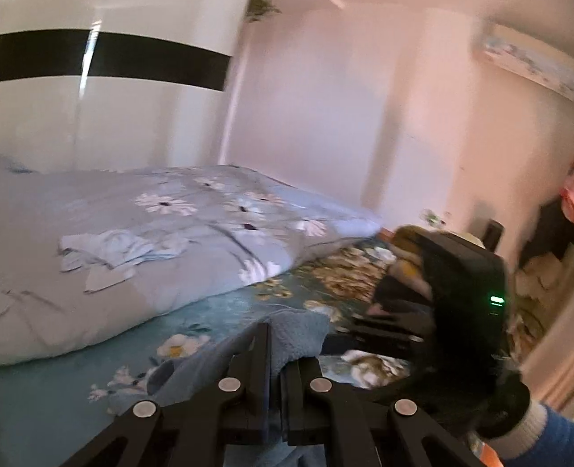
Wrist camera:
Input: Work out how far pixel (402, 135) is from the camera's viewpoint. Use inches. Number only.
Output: 83.4
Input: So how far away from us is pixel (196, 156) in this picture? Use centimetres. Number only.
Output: 189.4
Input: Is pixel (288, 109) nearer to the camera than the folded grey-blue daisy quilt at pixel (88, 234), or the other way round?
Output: folded grey-blue daisy quilt at pixel (88, 234)
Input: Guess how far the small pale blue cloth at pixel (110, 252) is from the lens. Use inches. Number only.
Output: 19.6
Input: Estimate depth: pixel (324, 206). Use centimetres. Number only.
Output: 120.6
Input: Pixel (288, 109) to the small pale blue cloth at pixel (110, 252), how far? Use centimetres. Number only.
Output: 279.1
